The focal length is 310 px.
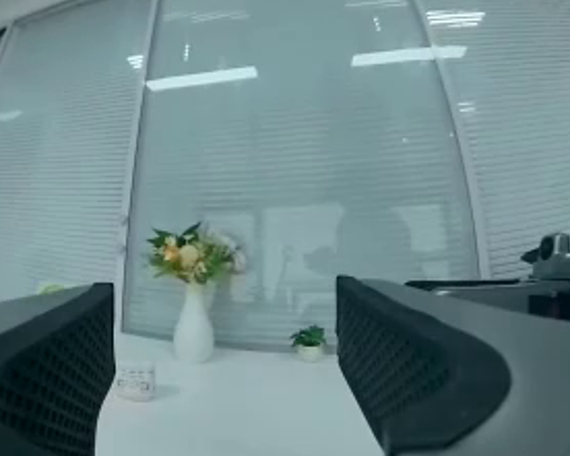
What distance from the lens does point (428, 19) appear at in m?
0.923

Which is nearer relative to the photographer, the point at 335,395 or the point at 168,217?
the point at 335,395

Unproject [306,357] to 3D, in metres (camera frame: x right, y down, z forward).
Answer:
(0.059, 0.327, 0.814)

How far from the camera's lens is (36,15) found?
3.650 ft

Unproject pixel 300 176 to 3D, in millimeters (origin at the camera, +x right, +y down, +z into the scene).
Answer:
(48, -151, 939)

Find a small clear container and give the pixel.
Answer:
(139, 382)

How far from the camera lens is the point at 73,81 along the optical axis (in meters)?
1.056

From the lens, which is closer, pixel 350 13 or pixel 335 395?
pixel 335 395

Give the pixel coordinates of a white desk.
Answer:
(244,448)

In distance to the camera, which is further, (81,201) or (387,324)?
(81,201)

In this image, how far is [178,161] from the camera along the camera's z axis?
981 millimetres

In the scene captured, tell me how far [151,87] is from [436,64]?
1025 mm

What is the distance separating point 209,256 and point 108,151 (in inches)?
24.44

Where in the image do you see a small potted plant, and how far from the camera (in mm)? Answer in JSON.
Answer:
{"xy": [310, 339], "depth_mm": 822}

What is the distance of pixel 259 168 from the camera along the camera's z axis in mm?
953

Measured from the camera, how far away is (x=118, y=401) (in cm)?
52.2

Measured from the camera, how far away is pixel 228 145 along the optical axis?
3.171ft

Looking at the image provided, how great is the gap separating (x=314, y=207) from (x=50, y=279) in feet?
3.197

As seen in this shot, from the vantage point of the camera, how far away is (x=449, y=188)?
893 millimetres

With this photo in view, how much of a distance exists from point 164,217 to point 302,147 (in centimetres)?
49.6
